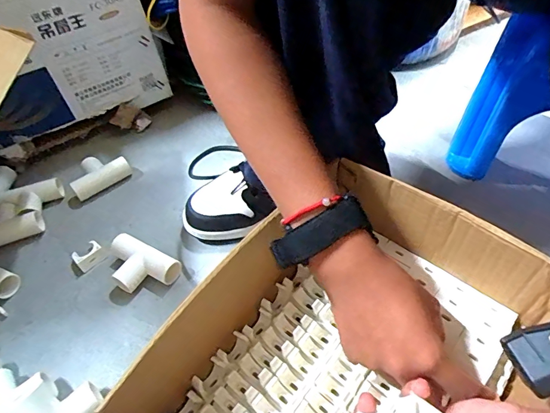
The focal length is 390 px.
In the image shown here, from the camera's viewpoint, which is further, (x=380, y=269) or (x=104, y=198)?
(x=104, y=198)

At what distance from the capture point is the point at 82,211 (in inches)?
20.91

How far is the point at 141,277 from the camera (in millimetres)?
443

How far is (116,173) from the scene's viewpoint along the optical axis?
565mm

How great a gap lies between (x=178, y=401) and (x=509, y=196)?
0.446 m

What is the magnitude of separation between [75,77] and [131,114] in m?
0.094

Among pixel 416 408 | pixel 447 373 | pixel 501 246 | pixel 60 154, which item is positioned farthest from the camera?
pixel 60 154

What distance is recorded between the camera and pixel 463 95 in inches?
24.19

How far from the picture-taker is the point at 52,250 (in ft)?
1.617

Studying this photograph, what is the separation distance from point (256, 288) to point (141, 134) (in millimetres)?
388

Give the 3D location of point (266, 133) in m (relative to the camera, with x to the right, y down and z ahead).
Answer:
(-0.006, -0.054, 0.285)

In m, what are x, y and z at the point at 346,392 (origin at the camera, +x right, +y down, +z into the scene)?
(0.064, 0.166, 0.348)

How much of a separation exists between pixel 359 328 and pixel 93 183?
431 mm

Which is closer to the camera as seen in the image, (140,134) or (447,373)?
(447,373)

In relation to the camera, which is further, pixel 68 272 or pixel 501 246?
pixel 68 272

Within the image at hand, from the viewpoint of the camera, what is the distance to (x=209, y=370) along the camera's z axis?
36.3cm

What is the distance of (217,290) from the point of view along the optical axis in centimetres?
31.5

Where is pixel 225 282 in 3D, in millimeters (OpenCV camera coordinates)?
(-41, 62, 320)

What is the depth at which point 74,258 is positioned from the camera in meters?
0.466

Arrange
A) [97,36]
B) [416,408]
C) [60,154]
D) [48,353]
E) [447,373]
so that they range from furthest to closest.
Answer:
1. [60,154]
2. [97,36]
3. [48,353]
4. [447,373]
5. [416,408]

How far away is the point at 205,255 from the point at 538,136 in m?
0.479

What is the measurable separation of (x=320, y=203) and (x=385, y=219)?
0.144 m

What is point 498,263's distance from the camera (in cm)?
32.6
